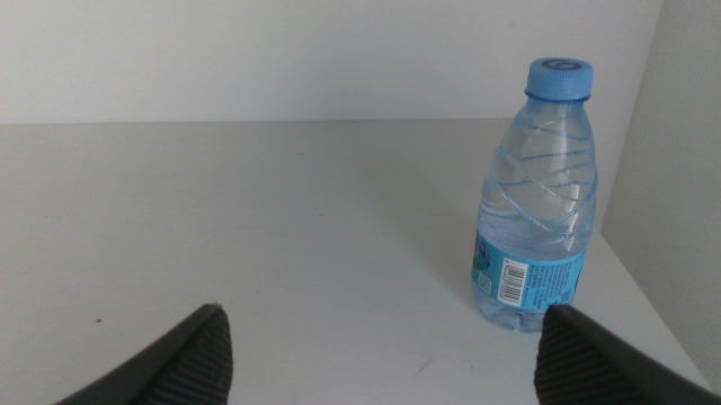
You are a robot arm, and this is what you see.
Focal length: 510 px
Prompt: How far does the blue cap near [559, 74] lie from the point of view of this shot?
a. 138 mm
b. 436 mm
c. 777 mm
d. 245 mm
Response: d.

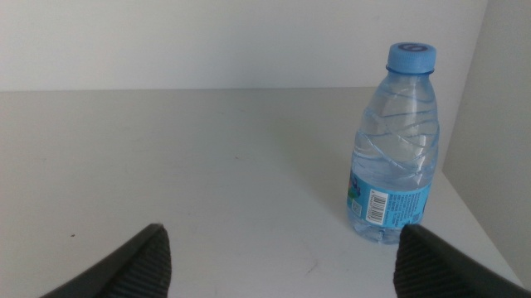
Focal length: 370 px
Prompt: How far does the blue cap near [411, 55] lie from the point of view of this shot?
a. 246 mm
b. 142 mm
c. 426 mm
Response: a.

